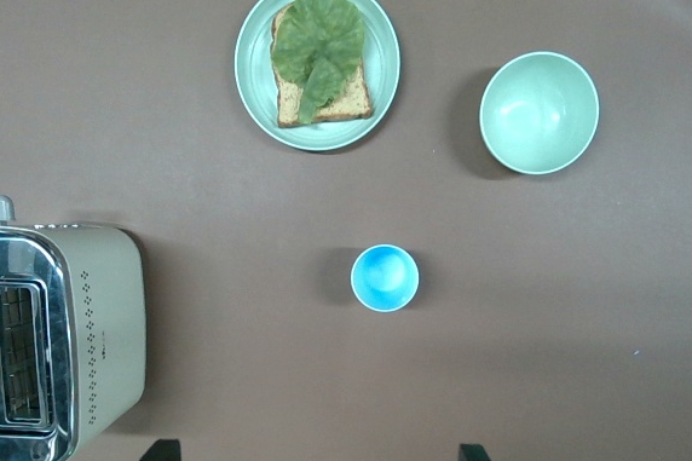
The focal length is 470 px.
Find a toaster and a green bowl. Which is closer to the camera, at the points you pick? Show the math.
Toaster: at (51, 293), depth ≈ 45.3 cm
Green bowl: at (541, 99), depth ≈ 57.0 cm
Depths: 45.3 < 57.0
Closer: toaster
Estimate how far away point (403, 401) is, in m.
0.64
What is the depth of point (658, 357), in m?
0.62
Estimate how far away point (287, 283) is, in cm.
62.5
